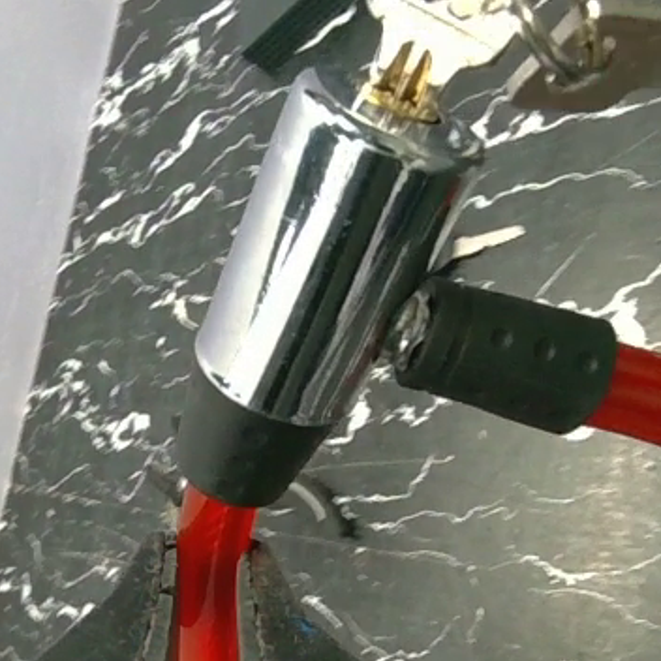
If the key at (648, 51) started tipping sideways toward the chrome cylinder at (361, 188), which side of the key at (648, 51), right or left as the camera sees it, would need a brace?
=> left
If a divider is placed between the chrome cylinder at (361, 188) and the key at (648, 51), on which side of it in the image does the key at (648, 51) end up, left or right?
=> right
